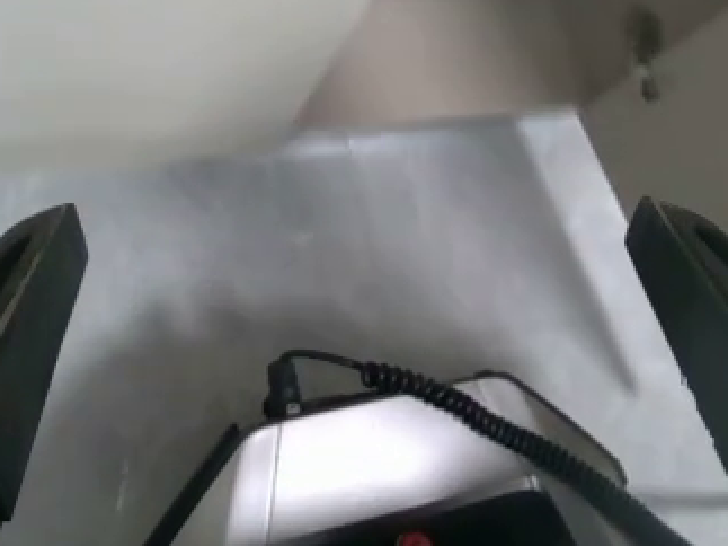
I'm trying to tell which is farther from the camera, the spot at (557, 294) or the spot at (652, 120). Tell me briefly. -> The spot at (557, 294), I'd say.
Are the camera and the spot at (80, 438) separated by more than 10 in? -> yes
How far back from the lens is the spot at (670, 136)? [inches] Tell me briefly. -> It's about 31.6 in away.
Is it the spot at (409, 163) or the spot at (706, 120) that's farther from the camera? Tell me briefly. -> The spot at (409, 163), I'd say.
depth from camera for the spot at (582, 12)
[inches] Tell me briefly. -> Depth: 34.5 in.
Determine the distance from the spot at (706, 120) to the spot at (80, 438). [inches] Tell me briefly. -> Around 28.3 in, point to point.
